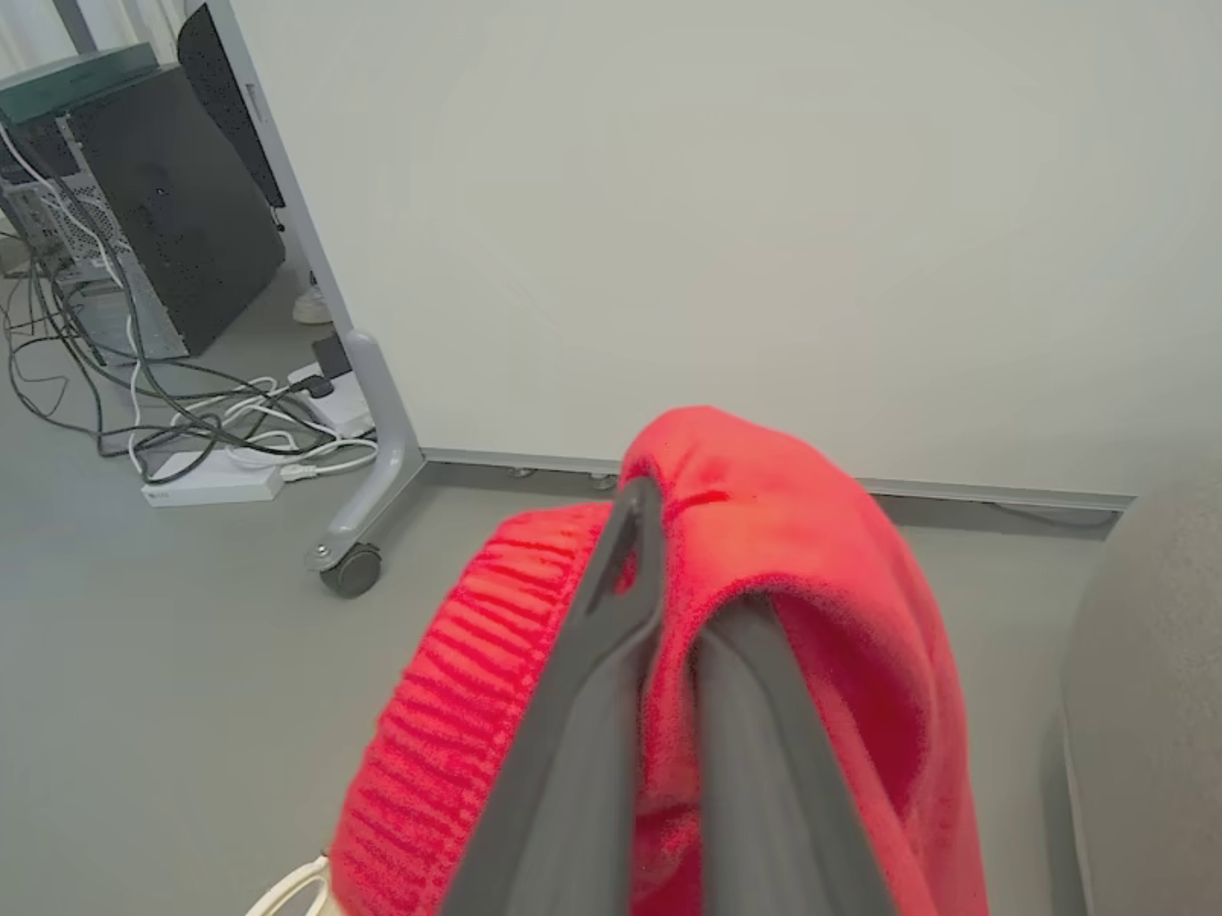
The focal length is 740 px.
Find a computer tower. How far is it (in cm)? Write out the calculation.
Pixel: (136, 149)
Edges: (70, 105), (218, 331)
Size in the image = sqrt((218 - 70)**2 + (331 - 105)**2) = 270 px
Physical size ~ 47.0 cm
Distance = focal length * physical size / size in the image = 740 * 47.0 / 270 = 128.8 cm
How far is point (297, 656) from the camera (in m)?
0.79
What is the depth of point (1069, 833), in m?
0.56
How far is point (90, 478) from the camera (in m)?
1.12
